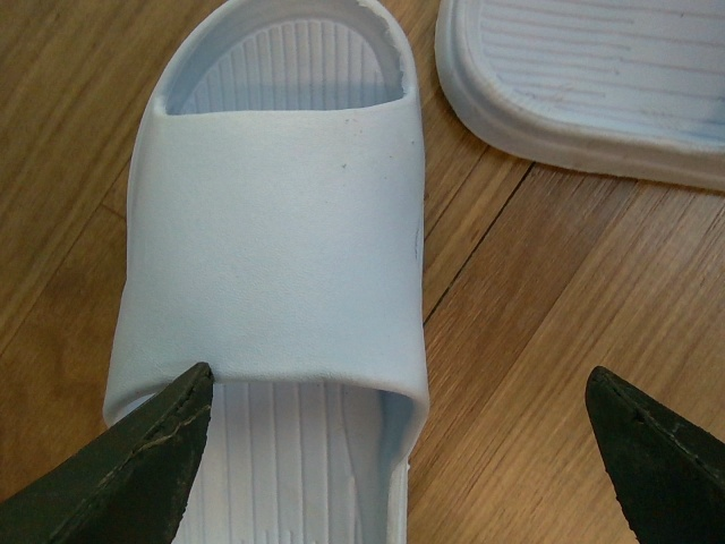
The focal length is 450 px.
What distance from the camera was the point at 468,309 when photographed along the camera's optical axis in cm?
16.4

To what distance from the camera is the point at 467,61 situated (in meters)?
0.143

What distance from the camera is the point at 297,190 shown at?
0.122 meters

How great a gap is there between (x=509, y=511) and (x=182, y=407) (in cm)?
13.8

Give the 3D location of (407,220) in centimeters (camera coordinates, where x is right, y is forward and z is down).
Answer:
(1.4, 13.9, -1.7)

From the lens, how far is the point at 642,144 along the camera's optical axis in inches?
5.67

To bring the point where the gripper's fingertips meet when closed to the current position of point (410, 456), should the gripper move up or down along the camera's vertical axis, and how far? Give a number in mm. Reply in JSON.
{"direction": "down", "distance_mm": 43}

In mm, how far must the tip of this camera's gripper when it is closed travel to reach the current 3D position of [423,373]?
35

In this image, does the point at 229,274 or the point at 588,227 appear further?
the point at 588,227

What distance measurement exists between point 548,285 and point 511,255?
0.018 m

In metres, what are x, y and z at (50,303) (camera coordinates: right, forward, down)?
(-0.112, 0.161, 0.009)

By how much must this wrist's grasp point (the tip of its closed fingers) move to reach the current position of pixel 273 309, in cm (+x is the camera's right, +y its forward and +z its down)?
(-3.0, 1.1, -1.4)

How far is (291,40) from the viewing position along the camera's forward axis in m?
0.152

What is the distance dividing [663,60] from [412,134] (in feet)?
0.290

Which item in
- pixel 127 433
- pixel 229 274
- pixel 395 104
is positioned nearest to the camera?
pixel 127 433

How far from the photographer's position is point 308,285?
0.114 meters

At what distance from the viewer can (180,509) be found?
3.32 inches

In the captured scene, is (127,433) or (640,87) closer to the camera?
(127,433)

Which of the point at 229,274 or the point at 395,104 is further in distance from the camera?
the point at 395,104

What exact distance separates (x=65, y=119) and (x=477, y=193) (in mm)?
150

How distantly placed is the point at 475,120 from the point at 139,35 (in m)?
0.122

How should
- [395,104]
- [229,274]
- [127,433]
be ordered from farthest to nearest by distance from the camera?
[395,104]
[229,274]
[127,433]

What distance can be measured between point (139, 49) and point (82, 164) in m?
0.046

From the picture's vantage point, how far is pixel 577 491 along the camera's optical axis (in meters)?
0.168

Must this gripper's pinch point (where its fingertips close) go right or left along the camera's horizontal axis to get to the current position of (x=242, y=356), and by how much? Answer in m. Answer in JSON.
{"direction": "left", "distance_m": 0.036}

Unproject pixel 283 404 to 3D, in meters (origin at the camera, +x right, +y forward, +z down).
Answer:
(-0.028, 0.160, 0.045)

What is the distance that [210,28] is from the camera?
14.9 centimetres
